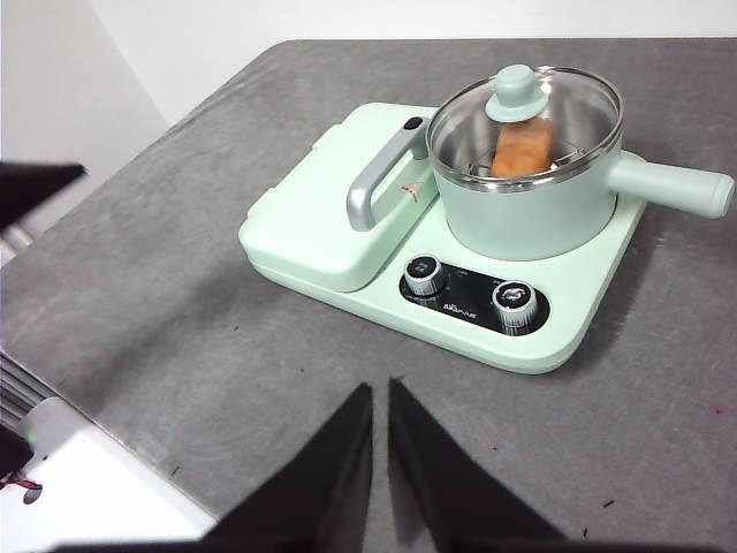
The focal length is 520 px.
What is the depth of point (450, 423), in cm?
42.8
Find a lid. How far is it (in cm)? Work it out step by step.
Position in the image: (524, 110)
Edge pixels: (525, 66), (525, 189)
Span in the image = 189 − 66 = 123 px
Real span ≈ 9.9 cm
Distance = focal length × real span / span in the image = 520 × 9.9 / 123 = 41.9 cm
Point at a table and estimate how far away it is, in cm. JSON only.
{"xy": [173, 300], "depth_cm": 63.5}
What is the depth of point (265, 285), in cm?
60.5
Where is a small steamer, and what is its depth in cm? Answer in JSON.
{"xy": [518, 202], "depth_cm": 40.2}
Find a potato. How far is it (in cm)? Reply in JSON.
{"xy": [522, 148], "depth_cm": 42.9}
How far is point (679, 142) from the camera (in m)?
0.564
